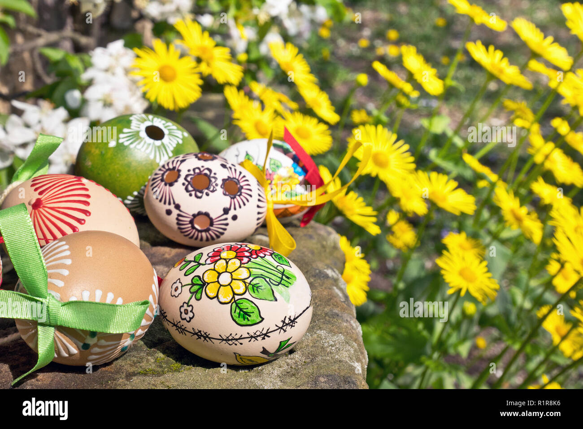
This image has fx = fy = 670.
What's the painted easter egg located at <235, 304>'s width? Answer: 1.7 in
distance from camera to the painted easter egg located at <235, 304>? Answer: 9.2 in
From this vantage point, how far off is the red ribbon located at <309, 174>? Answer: 11.8 in
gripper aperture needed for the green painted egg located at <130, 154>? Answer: 1.7 in
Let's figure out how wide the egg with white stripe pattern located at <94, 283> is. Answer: 1.8 in
